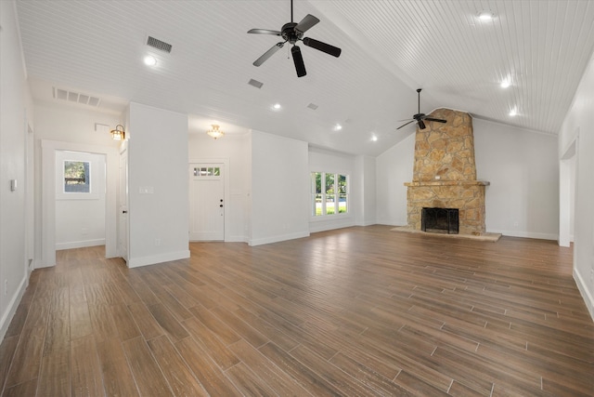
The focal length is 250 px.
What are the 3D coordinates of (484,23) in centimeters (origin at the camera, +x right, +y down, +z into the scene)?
(200, -186, 263)

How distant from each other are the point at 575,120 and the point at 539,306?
9.32 feet

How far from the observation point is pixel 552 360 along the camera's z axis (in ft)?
5.89

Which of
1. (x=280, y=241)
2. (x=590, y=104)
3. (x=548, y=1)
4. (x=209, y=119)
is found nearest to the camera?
(x=548, y=1)

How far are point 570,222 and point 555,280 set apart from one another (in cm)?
375

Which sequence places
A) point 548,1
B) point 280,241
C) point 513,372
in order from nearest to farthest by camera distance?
point 513,372
point 548,1
point 280,241

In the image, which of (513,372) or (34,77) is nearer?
(513,372)

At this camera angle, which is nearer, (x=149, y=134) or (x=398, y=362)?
(x=398, y=362)

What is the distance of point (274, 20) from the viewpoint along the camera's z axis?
3.32m

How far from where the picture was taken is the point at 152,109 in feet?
14.8

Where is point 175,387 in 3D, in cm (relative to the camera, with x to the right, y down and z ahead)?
(-77, 119, 156)

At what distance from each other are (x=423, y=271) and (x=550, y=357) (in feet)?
6.72

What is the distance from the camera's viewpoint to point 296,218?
722 cm

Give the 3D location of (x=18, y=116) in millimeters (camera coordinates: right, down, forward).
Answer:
(-3221, -943, 2850)

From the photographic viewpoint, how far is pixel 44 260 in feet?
14.2

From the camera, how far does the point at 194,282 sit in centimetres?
351

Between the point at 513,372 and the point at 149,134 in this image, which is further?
the point at 149,134

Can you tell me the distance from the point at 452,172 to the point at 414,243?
9.84ft

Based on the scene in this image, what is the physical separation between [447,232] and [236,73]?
7282mm

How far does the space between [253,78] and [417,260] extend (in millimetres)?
4388

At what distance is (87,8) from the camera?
2715mm

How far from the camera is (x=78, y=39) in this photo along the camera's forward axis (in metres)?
3.04

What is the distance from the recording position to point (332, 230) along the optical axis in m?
8.70
